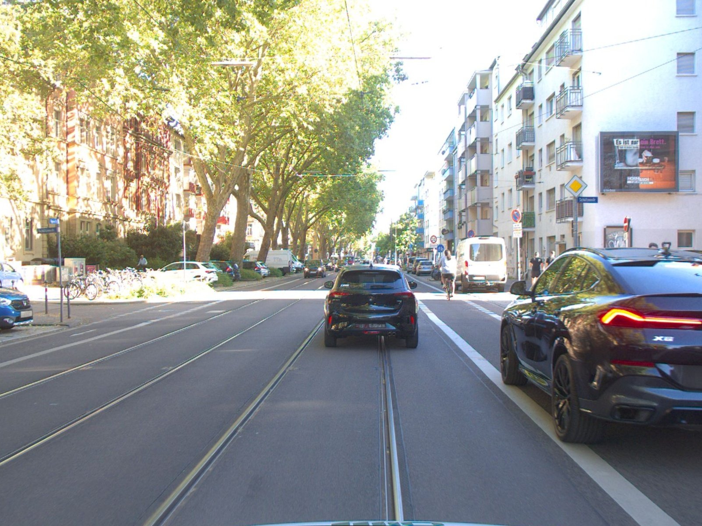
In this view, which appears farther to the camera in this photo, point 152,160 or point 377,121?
point 152,160

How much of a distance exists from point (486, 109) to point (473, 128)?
3127 millimetres

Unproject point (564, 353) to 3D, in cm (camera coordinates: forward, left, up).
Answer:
(663, -199, -80)

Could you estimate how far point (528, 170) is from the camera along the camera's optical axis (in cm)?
4700

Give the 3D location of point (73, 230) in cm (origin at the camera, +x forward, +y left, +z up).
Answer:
(4958, 1947, 217)

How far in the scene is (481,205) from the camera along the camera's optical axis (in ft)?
225

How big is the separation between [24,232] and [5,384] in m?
37.4

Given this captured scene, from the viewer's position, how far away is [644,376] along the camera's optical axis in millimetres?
5336

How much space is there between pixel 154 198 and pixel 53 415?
63.9 m

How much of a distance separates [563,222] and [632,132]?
7.50 meters

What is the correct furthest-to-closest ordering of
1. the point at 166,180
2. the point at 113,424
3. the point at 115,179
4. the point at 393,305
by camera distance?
the point at 166,180 > the point at 115,179 > the point at 393,305 > the point at 113,424

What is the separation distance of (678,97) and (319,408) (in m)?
32.6

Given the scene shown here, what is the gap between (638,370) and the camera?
5359 millimetres

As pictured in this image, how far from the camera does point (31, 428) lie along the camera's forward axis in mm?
6703

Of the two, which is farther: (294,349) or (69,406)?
(294,349)

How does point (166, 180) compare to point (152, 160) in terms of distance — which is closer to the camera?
point (152, 160)

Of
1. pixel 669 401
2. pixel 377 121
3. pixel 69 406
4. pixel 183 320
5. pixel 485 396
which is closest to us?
pixel 669 401

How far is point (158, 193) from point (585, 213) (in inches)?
1518

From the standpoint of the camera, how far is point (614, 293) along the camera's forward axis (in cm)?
566

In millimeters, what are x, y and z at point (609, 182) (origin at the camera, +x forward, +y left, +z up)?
(33592, -12245, 3643)

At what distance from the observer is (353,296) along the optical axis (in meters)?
12.1

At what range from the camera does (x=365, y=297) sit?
12.0 metres

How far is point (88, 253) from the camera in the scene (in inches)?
1807
